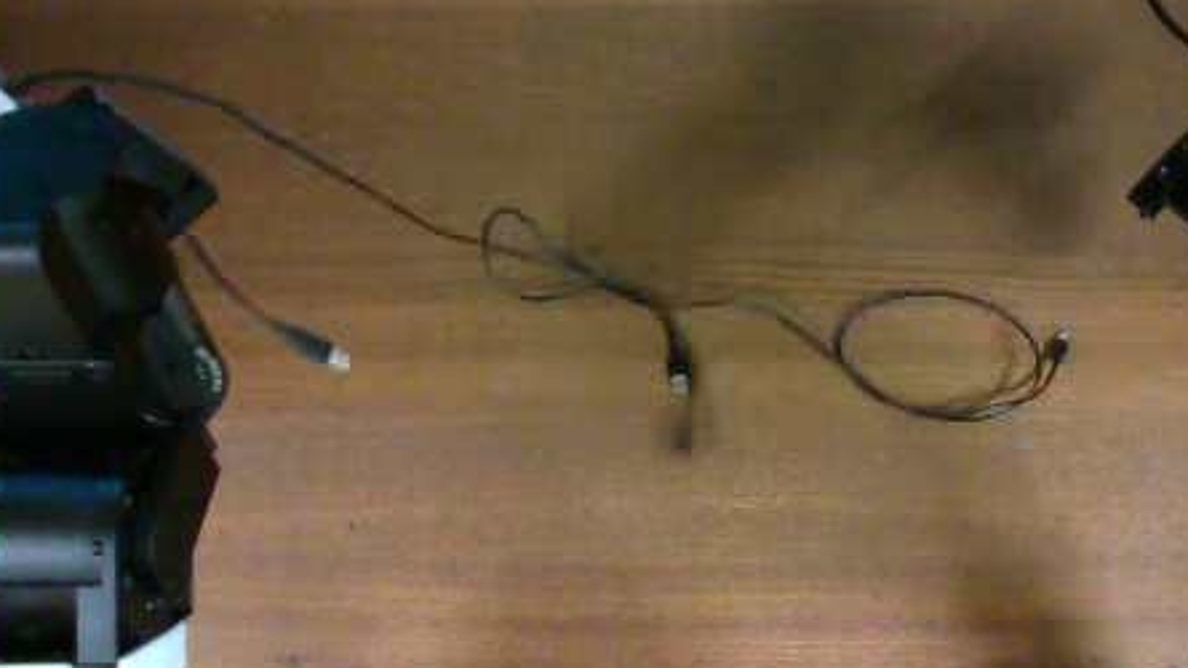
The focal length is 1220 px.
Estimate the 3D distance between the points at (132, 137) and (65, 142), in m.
0.105
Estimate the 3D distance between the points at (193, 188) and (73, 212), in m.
0.147
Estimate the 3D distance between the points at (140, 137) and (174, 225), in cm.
4.8
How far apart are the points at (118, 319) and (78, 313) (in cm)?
2.4
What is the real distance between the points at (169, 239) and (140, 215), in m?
0.132
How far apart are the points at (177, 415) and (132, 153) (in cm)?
13.8
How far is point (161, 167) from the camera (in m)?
0.508
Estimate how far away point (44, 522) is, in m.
0.375
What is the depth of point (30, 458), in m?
0.391
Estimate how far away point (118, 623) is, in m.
0.374
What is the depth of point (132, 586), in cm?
38.3
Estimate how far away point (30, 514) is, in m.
0.376
